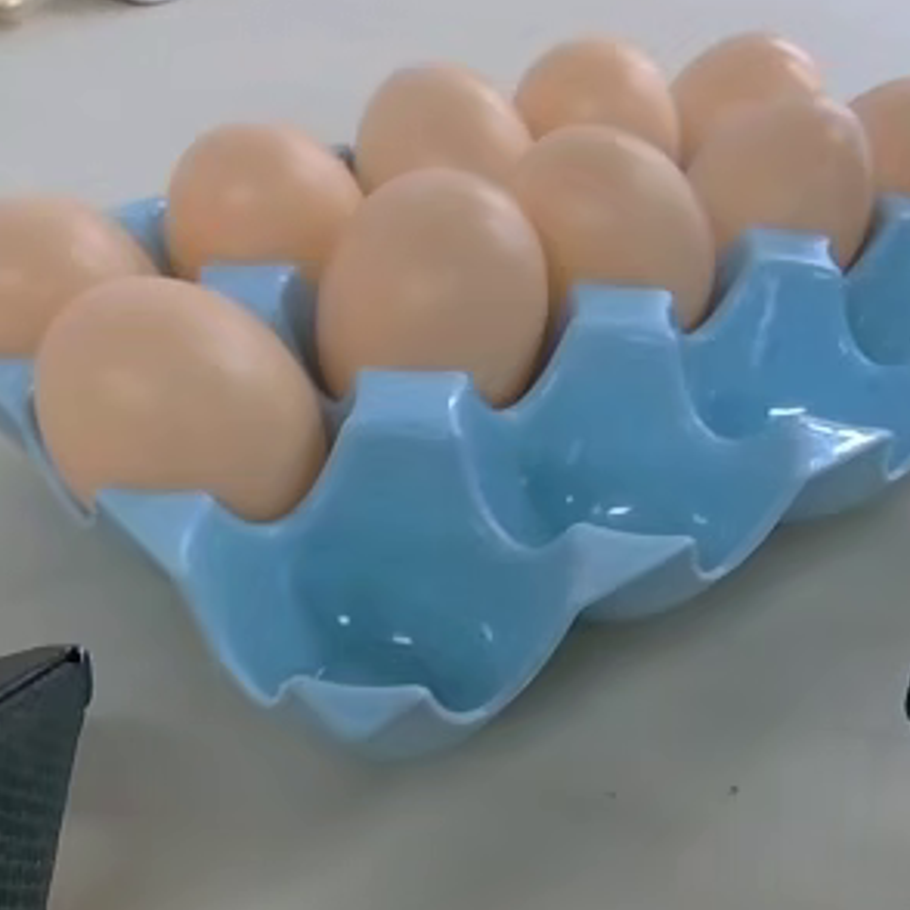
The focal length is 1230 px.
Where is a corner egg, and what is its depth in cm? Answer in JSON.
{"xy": [165, 394], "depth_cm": 17.0}
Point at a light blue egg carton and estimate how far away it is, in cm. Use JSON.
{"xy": [388, 614], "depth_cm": 17.7}
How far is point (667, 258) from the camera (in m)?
0.213
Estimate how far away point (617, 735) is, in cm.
18.6
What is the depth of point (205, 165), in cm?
21.4
